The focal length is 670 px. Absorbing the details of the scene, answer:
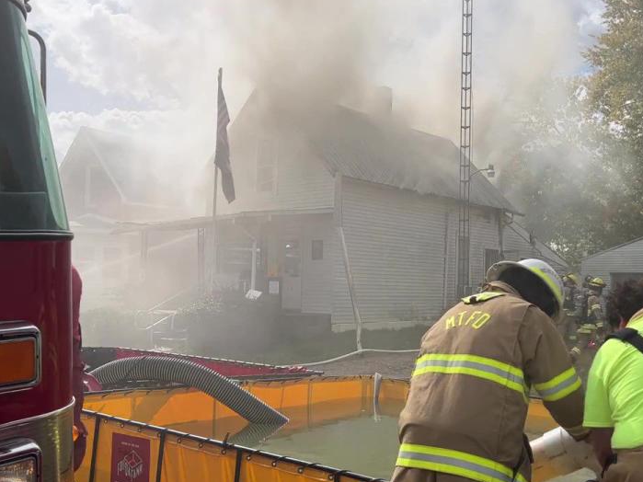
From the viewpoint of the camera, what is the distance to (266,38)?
21056 mm

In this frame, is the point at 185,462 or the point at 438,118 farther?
the point at 438,118

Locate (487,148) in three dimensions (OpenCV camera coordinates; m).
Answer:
(8.80, -4.89, 34.89)

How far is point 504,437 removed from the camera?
2340 mm

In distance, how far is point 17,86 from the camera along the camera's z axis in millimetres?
1958

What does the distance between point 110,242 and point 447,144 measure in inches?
514

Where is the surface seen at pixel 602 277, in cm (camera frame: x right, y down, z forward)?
(942, 122, 2184)

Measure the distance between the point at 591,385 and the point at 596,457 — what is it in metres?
0.31

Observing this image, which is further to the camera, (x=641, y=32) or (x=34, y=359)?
(x=641, y=32)

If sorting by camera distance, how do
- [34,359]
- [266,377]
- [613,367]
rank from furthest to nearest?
[266,377] > [613,367] > [34,359]

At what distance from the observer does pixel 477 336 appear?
8.06 ft

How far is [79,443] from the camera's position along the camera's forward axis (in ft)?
12.0

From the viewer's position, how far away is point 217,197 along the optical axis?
21.1 m

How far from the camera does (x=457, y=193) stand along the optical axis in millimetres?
21004

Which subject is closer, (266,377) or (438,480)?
(438,480)

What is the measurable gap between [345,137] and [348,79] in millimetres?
3242

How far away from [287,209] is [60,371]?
16.5m

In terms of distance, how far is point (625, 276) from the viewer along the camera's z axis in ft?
70.0

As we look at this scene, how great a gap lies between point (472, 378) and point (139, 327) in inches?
600

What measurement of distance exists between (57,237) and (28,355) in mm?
329

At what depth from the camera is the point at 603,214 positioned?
32156 millimetres

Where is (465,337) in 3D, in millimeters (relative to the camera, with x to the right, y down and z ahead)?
(543, 364, 2502)

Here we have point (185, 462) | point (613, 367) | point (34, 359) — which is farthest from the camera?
point (185, 462)
